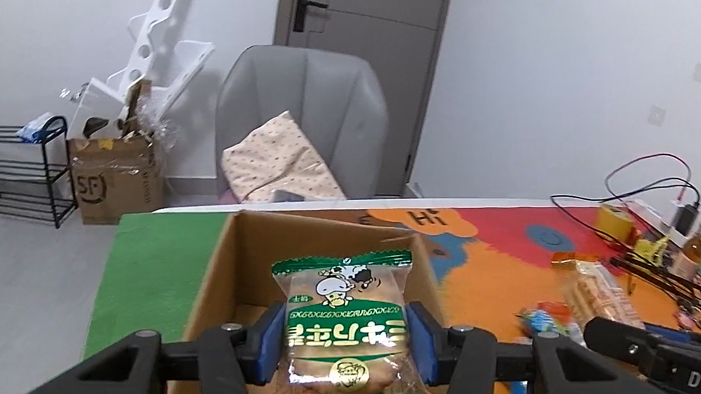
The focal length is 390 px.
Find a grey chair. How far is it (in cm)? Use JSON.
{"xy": [299, 118], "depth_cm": 110.4}
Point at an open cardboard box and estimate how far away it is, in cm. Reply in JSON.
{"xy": [218, 271], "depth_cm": 26.5}
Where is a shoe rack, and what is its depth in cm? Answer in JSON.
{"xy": [15, 171], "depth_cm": 154.4}
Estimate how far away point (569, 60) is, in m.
1.156
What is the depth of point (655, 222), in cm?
75.2
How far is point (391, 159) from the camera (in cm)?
229.4
